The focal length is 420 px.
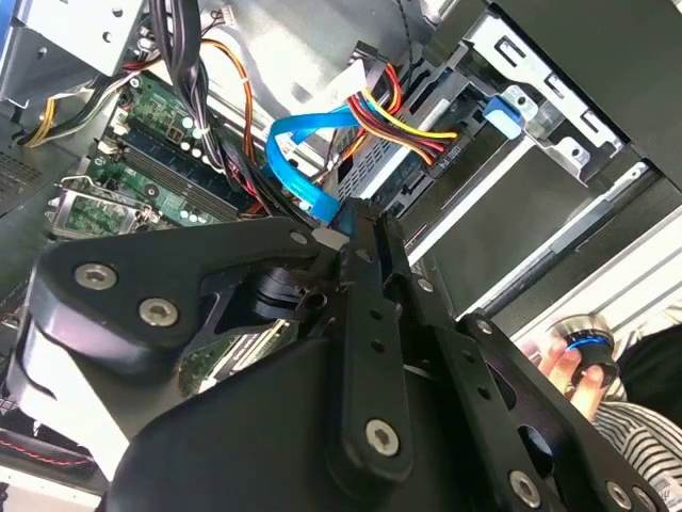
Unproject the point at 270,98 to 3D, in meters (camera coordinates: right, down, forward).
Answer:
(-0.052, -0.118, 0.320)

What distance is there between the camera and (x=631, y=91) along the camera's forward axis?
15.4 centimetres

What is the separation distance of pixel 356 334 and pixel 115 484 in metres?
0.045

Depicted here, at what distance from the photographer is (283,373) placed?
0.242ft

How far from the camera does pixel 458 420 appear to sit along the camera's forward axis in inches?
3.06

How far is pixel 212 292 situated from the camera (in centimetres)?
8.9

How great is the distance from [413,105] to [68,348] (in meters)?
0.196

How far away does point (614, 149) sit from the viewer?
0.173 m

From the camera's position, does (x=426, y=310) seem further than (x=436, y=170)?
No

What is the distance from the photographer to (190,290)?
0.251 feet

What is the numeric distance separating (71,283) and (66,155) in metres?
0.329

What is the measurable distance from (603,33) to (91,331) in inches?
6.89

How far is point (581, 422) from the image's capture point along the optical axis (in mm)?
93

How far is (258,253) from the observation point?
97 mm

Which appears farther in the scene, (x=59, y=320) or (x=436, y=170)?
(x=436, y=170)

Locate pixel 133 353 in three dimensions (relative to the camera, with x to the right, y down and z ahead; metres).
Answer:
(-0.031, 0.015, 0.064)

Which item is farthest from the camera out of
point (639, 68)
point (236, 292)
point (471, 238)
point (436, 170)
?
point (471, 238)

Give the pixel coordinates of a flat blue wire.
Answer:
[277,159]
